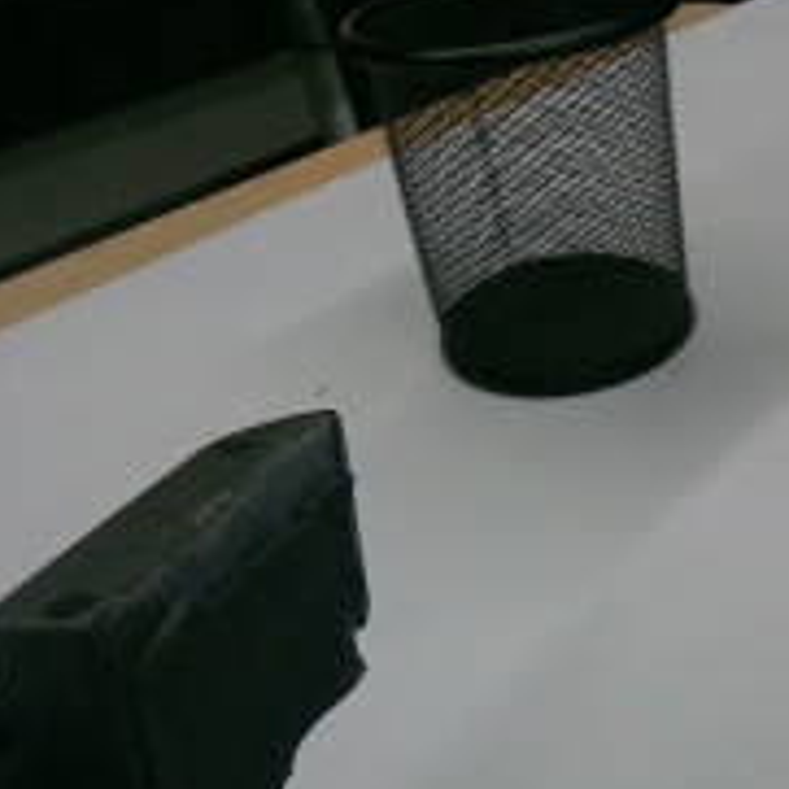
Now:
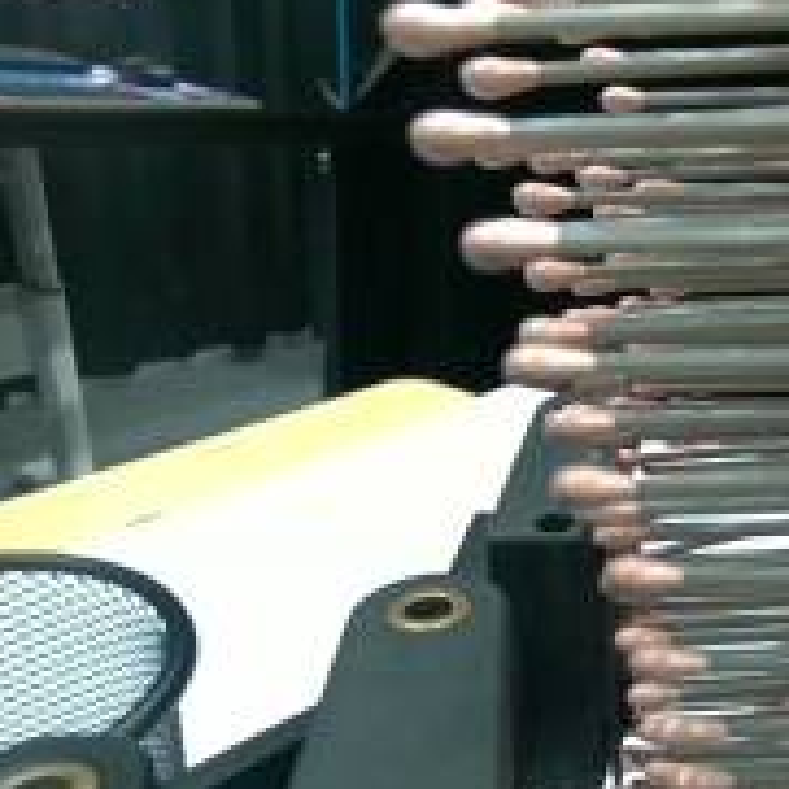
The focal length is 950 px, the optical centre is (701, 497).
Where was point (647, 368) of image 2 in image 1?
out of view
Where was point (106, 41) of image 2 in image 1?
out of view
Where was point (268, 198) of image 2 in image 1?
out of view
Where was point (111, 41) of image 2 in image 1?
out of view
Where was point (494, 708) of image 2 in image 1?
out of view
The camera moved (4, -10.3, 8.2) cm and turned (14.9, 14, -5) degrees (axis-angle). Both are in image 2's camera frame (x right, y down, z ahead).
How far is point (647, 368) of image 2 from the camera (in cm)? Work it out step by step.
Match in image 1: out of view, so can't triangulate
Depth: about 7.2 cm
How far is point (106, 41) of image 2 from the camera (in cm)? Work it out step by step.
Match in image 1: out of view, so can't triangulate
Depth: about 160.2 cm
